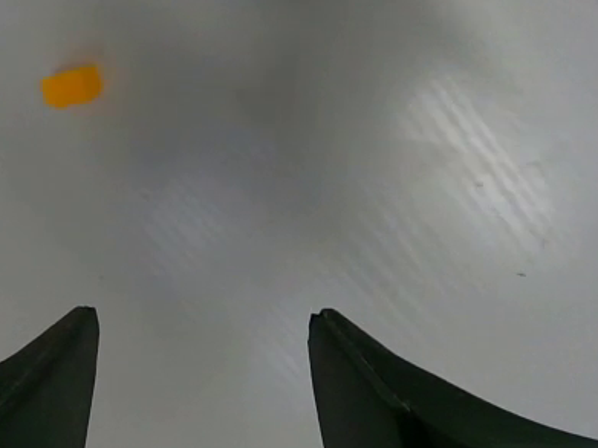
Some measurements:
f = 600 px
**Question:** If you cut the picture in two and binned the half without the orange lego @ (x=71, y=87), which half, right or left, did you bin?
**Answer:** Right

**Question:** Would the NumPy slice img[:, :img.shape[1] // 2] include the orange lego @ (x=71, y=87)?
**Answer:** Yes

